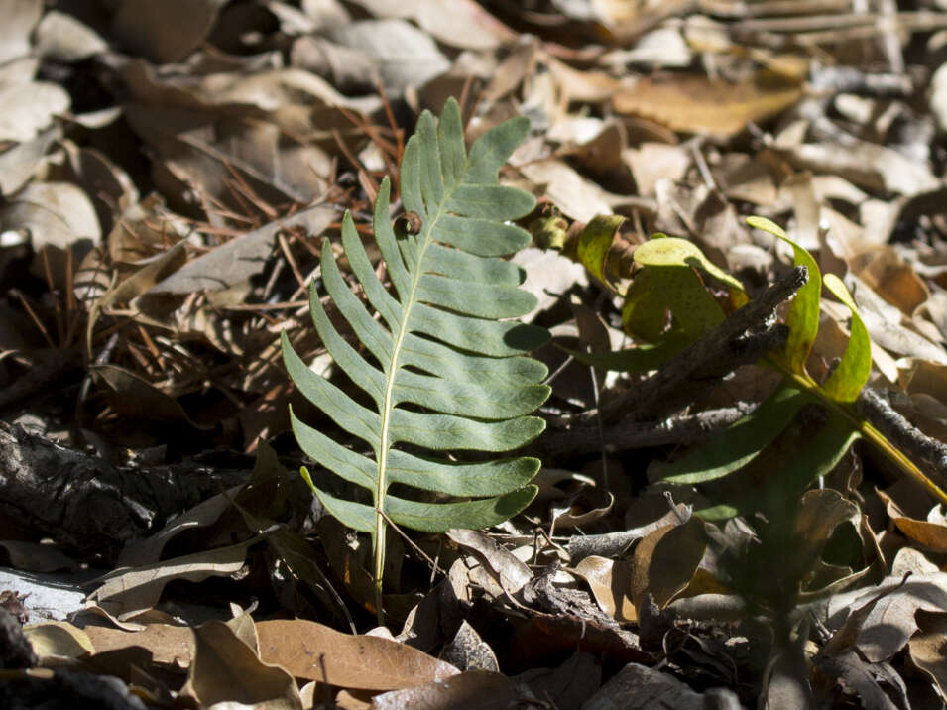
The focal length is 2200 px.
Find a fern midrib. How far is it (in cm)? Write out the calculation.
Position in the image: (391, 391)
Edge pixels: (380, 594), (436, 152)
Apparent span = sqrt((436 - 380)**2 + (594 - 152)**2) = 446 px
True span ~ 10.8 cm
Depth = focal length * true span / apparent span = 2200 * 10.8 / 446 = 53.3 cm
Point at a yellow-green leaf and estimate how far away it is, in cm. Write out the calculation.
Position in the image: (800, 300)
Edge pixels: (769, 218), (804, 368)
Apparent span = sqrt((804 - 769)**2 + (368 - 218)**2) = 154 px
True span ~ 3.7 cm
Depth = focal length * true span / apparent span = 2200 * 3.7 / 154 = 52.9 cm
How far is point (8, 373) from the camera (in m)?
0.609
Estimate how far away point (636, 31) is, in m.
0.760
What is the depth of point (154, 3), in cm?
71.1
